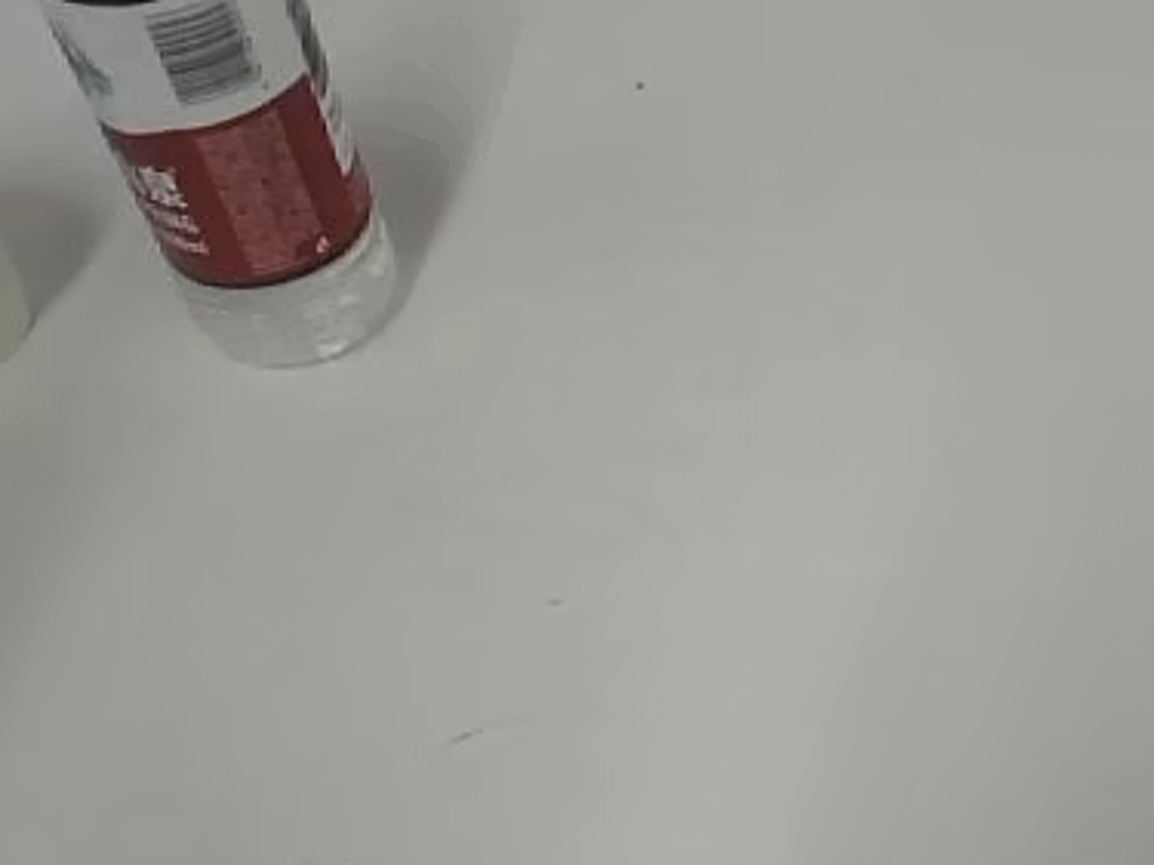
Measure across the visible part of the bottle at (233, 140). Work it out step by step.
True size: about 6.1 cm
Edge pixels: (127, 188), (338, 95)
Size in the image = sqrt((338 - 127)^2 + (188 - 95)^2) = 231 px
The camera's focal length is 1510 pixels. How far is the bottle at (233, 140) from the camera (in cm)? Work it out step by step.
Depth = focal length * true size / size in the image = 1510 * 6.1 / 231 = 39.9 cm
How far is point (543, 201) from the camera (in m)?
0.502
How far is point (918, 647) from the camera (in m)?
0.393
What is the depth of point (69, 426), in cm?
45.3
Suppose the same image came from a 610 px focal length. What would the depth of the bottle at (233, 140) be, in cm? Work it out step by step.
Depth = focal length * true size / size in the image = 610 * 6.1 / 231 = 16.1 cm
